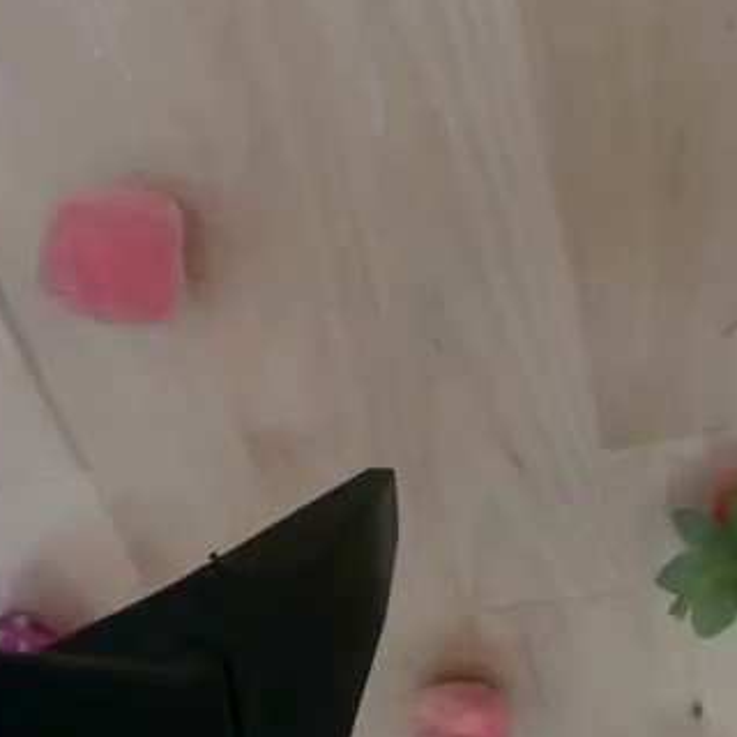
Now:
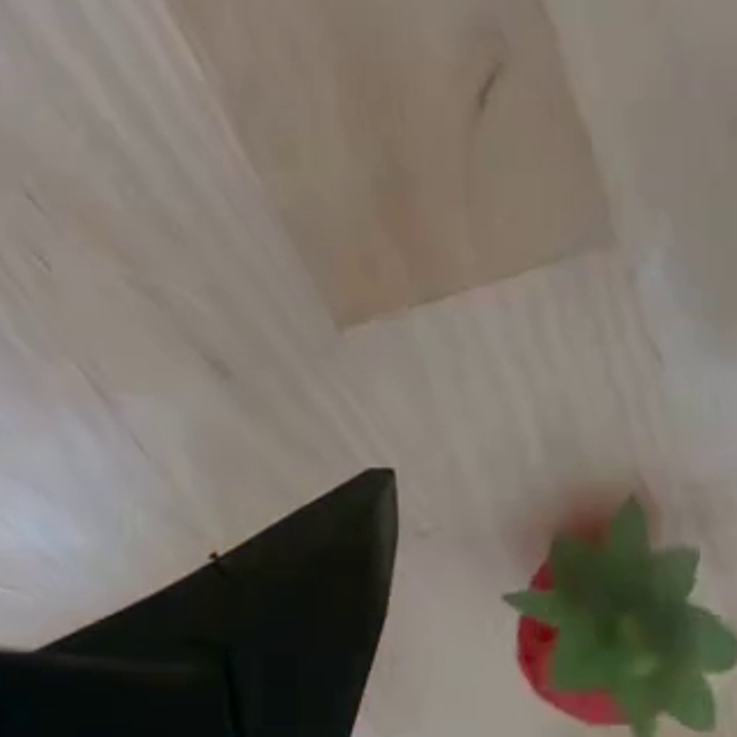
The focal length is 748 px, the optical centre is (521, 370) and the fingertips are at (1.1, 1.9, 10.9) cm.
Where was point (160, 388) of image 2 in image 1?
[472, 476]
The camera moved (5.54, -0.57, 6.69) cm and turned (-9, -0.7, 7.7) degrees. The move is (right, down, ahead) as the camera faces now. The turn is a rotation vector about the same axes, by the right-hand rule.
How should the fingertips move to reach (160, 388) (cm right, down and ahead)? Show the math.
Match in image 1: (472, 476)
Lens distortion: small
Without the rotation = (472, 476) rotated by (9, 0.7, -7.7) degrees = (488, 363)
Parallax in x = 488 - 160 = 328 px
Pixels from centre = 488 - 521 = -33 px
Depth = (focal length * move right - pixels from centre * move ahead) / parallax = (748 * 5.54 - (-33) * 6.69) / 328 = (4143.92 - (-220.77)) / 328 = 4364.69 / 328 = 13.3 cm
Right of the camera = (x - centre x) * depth / focal length = (160 - 521) * 13.3 / 748 = -6.4 cm
Down from the camera = (y - centre y) * depth / focal length = (388 - 370) * 13.3 / 748 = 0.3 cm
Offset = (right, down, depth) - fingertips = (-6.4, 0.3, 13.3) - (1.1, 1.9, 10.9) = (-7.5, -1.6, 2.4) cm
Is that point where the fingertips would close? no
